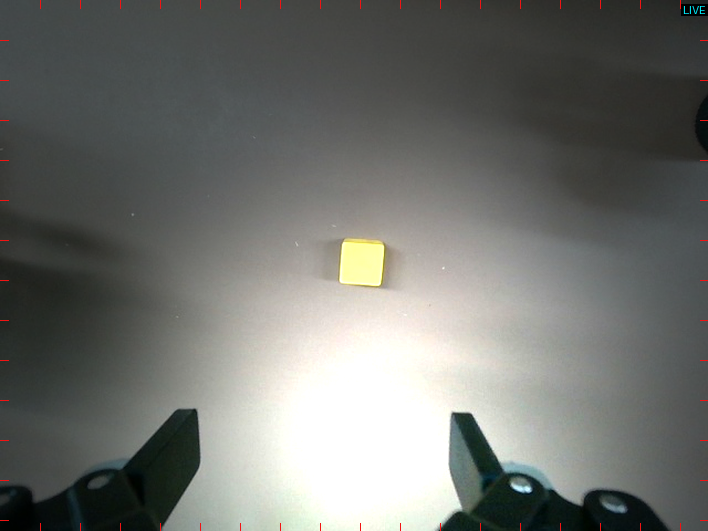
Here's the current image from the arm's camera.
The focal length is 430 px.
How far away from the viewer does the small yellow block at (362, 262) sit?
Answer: 511 mm
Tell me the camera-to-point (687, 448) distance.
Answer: 582 mm
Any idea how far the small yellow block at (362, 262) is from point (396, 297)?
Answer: 83 mm
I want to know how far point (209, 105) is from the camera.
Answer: 534 mm
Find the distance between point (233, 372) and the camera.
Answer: 592 mm
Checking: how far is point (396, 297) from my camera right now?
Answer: 565 mm
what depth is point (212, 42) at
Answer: 522 mm
